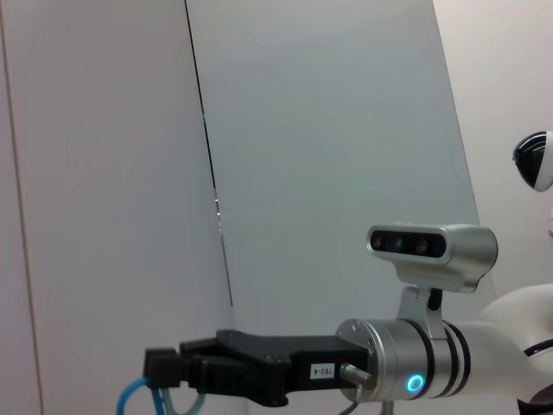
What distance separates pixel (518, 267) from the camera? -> 2.377 meters
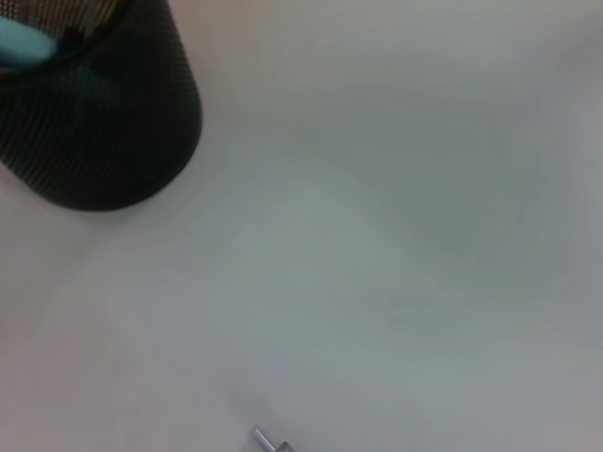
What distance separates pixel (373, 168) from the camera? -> 0.282 meters
